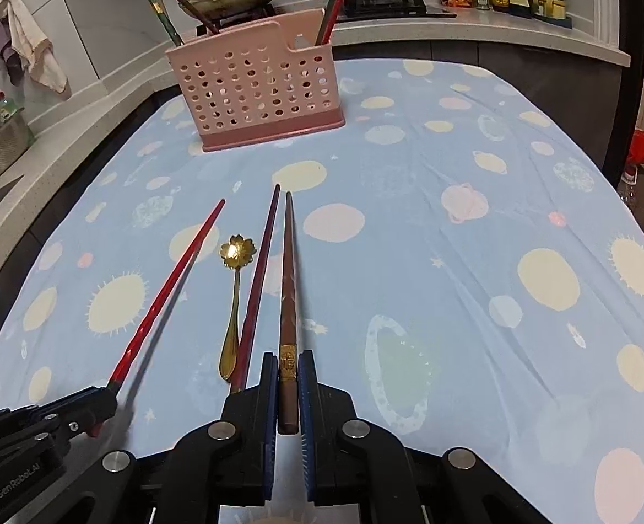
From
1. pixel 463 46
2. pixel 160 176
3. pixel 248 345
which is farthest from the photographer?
pixel 463 46

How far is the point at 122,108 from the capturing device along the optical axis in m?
0.581

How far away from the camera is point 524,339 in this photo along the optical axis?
0.177m

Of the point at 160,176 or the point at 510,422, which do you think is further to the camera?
the point at 160,176

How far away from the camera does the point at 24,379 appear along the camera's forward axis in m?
0.201

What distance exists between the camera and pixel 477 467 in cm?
5.9

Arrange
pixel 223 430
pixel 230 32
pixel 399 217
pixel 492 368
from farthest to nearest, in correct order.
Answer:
pixel 230 32 > pixel 399 217 > pixel 492 368 > pixel 223 430

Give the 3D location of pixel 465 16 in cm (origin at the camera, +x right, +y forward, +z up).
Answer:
(40.3, 68.0, 65.8)

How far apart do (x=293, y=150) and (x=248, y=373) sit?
10.17 inches

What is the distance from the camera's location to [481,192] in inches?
10.72

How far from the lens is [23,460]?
0.069m

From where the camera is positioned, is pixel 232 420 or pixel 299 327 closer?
pixel 232 420

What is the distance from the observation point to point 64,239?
1.088 ft

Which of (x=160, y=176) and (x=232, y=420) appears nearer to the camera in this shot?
(x=232, y=420)

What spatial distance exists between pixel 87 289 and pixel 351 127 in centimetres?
33.8

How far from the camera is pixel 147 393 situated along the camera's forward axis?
18.8 cm

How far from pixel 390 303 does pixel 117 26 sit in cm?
108.8

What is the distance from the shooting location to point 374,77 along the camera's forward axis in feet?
1.631

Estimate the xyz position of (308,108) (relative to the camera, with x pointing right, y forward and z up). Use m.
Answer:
(-0.012, 0.375, 0.181)

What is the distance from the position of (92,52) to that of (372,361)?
968 millimetres

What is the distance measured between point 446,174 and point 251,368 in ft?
0.779

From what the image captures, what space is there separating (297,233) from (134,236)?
6.74 inches

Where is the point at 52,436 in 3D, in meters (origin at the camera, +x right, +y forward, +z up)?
(-0.109, 0.093, -0.071)
